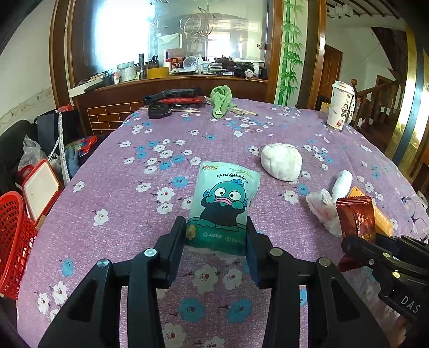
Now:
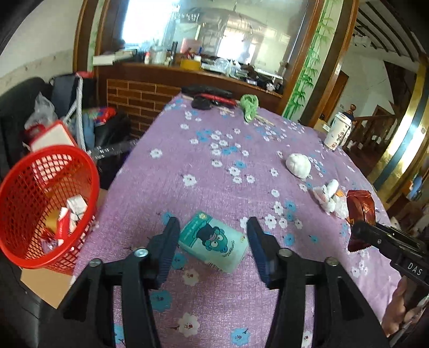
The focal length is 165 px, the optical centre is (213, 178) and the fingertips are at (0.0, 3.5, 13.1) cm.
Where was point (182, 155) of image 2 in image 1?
[105, 184]
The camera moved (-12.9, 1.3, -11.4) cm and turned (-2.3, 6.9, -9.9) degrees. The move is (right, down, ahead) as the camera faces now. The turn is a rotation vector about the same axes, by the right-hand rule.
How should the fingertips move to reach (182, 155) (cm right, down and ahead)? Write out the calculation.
In image 1: (105, 184)
Lens distortion: too large to triangulate
Depth ≈ 30.7 cm
Right of the camera ≈ -5.9 cm
Down from the camera ≈ -4.2 cm
Offset = (right, down, depth) - fingertips = (-5.9, -4.2, 30.7) - (0.0, 3.5, 13.1) = (-5.9, -7.7, 17.6) cm
Between the fingers? no
